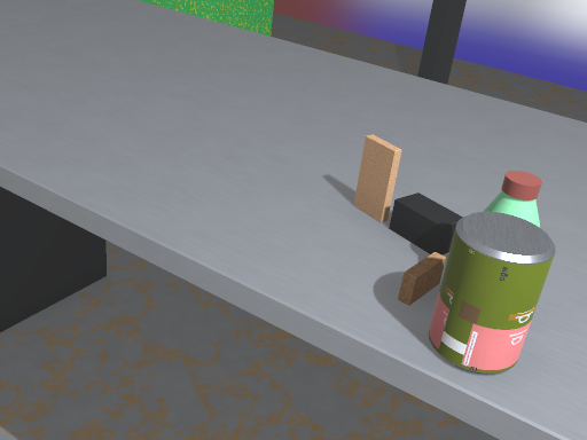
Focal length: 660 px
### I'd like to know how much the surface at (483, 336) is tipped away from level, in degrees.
Roughly 90°.

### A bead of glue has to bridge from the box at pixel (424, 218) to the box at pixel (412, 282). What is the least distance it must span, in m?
Roughly 0.043 m.

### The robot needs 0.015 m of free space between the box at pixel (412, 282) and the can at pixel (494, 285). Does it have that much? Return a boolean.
True

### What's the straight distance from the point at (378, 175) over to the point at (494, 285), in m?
Roughly 0.258 m.

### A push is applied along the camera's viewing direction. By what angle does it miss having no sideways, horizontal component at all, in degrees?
Roughly 62°.

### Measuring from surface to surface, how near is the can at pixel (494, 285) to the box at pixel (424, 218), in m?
Roughly 0.103 m.

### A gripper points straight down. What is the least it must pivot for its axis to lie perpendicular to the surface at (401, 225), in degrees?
Roughly 90°.

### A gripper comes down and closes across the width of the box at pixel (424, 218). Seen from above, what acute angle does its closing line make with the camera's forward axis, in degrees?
Roughly 52°.

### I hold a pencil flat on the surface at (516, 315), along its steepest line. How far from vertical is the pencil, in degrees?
Roughly 0°.

